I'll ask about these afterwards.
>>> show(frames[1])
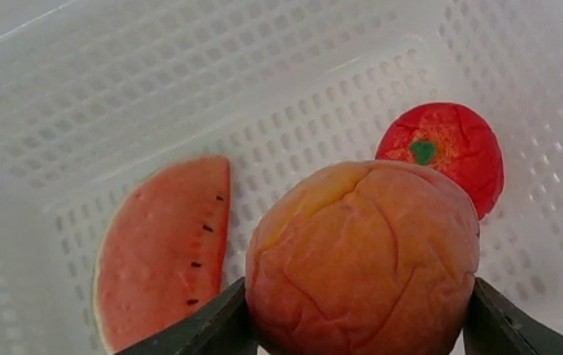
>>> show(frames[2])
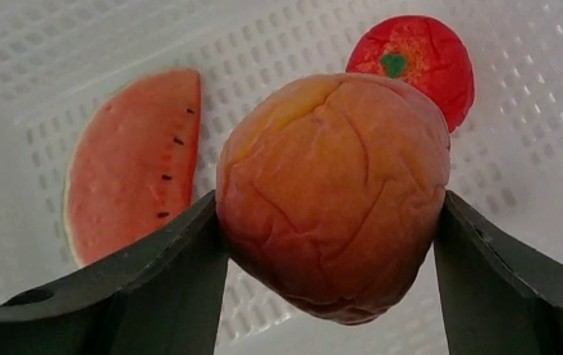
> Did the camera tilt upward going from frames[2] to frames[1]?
yes
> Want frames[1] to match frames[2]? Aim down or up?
down
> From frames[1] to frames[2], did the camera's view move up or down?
down
